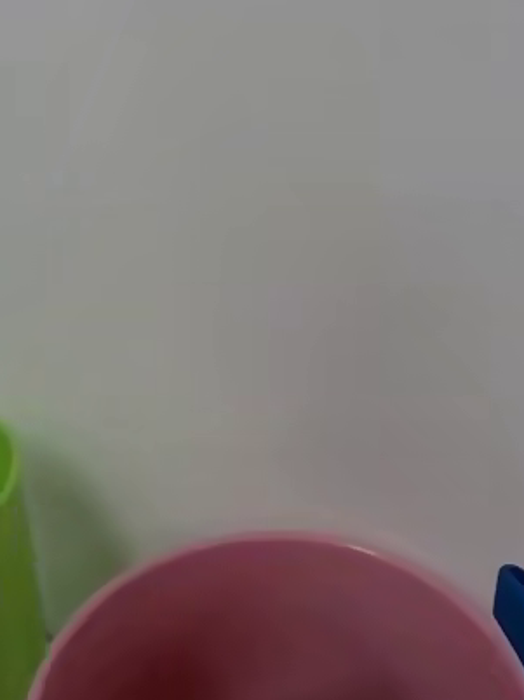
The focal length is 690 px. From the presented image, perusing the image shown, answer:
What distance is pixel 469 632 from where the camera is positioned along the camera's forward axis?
244 mm

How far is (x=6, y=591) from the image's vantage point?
325 mm

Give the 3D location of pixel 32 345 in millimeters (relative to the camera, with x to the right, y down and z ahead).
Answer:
(-129, -2, 381)

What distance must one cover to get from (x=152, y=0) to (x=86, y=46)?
40 mm

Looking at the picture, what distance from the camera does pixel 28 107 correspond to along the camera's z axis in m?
0.313

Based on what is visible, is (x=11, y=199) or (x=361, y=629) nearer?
(x=361, y=629)

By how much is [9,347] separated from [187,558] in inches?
7.41

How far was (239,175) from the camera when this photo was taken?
0.259 m

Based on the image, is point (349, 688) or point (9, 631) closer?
point (349, 688)

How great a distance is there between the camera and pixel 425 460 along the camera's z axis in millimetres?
255

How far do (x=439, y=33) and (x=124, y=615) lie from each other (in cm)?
22.9

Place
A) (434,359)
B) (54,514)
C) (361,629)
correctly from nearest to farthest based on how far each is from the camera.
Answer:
(434,359)
(361,629)
(54,514)

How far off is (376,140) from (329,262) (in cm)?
4.5

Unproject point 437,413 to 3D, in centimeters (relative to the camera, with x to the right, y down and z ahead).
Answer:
(6.2, 2.3, 24.5)

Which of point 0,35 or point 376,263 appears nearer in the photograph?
point 376,263

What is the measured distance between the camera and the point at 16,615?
0.338 metres

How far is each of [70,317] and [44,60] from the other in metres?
0.120

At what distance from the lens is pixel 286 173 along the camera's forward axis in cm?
24.8

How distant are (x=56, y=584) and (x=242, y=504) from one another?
0.686 ft

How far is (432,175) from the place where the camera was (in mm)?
218

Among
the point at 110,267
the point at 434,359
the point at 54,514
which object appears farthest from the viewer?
the point at 54,514

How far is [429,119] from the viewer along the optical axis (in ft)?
0.698

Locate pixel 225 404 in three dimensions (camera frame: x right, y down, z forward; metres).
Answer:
(-0.017, 0.025, 0.307)
